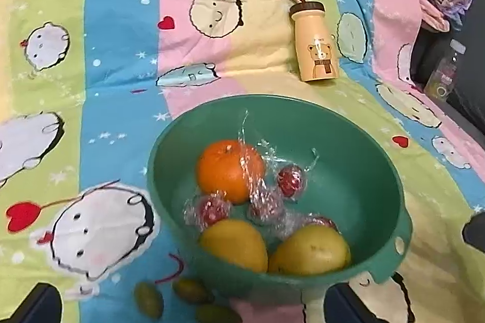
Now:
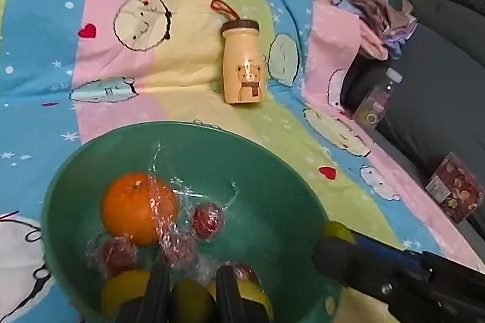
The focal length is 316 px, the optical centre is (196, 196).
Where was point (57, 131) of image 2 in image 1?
[149, 112]
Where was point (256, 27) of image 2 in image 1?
[321, 9]
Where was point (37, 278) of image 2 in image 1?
[139, 234]
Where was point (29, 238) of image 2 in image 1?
[130, 202]
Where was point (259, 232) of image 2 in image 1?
[338, 192]
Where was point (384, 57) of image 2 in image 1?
[446, 28]
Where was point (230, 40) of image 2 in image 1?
[299, 22]
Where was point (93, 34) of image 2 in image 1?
[171, 25]
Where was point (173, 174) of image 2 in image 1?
[260, 137]
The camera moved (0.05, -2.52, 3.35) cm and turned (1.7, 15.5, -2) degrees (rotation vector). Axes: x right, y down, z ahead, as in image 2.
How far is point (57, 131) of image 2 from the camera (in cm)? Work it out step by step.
Same point in image 1: (149, 112)
Lens distortion: too large to triangulate
Estimated depth ≈ 35.0 cm
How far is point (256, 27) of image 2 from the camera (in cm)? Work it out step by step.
Same point in image 1: (321, 9)
Lens distortion: too large to triangulate
Estimated depth ≈ 44.6 cm
